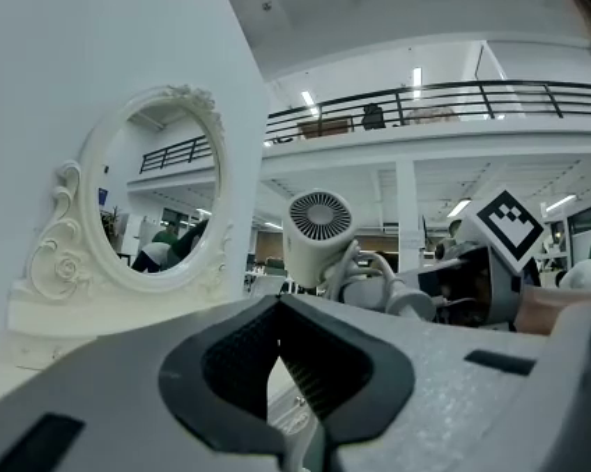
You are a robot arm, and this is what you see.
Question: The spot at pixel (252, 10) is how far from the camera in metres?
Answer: about 2.72 metres

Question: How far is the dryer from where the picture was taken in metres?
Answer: about 0.18 metres

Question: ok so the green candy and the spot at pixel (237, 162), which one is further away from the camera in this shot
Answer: not found

